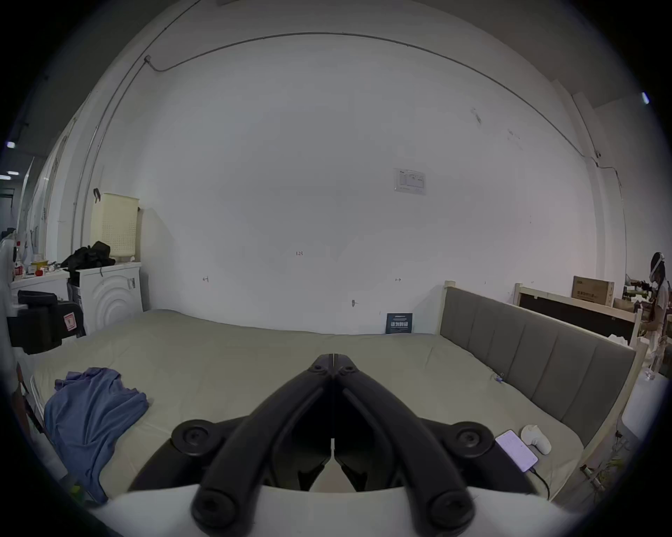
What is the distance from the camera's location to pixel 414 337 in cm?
106.0

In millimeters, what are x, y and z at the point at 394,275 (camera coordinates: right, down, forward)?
(352, 38, 1172)

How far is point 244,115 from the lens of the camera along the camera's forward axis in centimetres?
104.0

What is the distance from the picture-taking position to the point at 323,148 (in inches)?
43.06

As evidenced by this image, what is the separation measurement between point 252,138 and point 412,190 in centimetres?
110.5

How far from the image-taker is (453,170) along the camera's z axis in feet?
3.75

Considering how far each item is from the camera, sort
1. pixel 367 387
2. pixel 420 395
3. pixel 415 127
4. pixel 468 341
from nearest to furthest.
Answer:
pixel 367 387 → pixel 420 395 → pixel 468 341 → pixel 415 127

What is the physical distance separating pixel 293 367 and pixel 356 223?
0.83 metres

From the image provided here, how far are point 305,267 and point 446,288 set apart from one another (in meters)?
0.88

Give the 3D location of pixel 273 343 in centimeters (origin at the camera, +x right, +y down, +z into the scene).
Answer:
(-31.0, 37.3, 91.5)

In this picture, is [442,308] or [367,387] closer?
[367,387]

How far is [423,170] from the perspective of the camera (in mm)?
1132

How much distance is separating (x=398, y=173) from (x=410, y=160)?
0.14 metres

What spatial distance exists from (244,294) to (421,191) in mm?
1290

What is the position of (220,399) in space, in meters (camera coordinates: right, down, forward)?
(-0.356, 0.401, 0.458)

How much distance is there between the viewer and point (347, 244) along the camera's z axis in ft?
3.76

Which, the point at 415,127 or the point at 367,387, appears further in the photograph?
the point at 415,127

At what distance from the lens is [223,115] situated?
1.03 meters

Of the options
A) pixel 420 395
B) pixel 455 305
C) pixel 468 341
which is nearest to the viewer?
pixel 420 395

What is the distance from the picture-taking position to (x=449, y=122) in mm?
1110

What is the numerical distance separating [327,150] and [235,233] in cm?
76.5

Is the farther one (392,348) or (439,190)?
(439,190)

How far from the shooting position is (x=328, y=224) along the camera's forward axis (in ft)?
3.71
